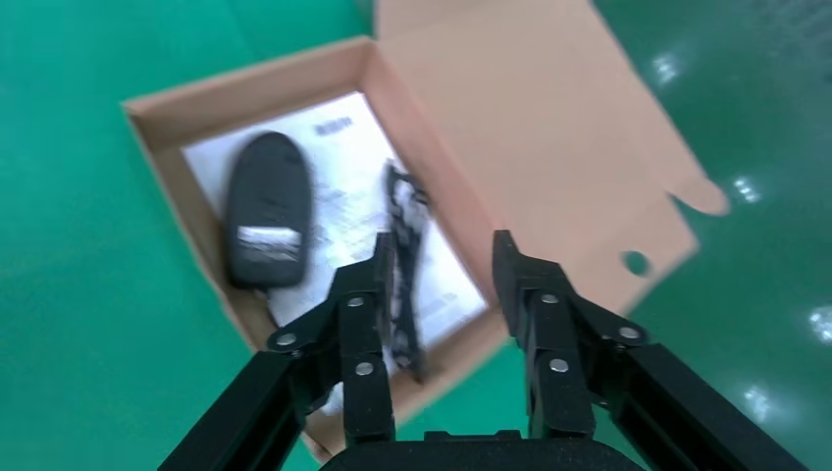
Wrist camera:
the mouse at (267,206) depth from viewpoint: 28.4 cm.
longest extent of the mouse at (267,206): 11.3 cm.
the mouse at (267,206) grasp width: 5.6 cm.
